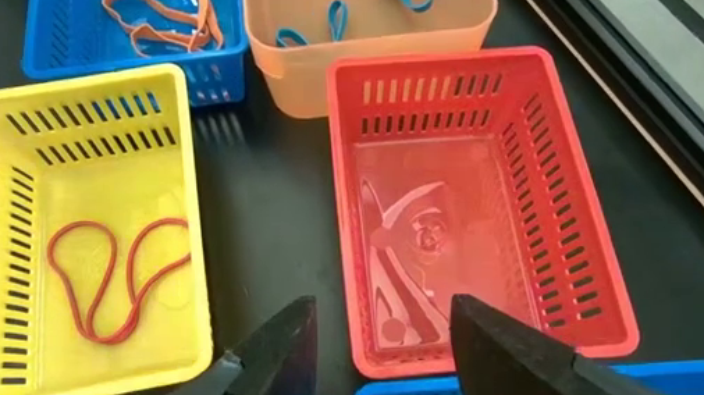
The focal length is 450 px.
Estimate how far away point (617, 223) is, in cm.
25.7
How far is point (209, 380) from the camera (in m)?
0.066
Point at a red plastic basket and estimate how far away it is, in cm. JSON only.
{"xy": [476, 202], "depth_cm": 25.7}
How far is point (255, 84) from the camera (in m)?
0.287
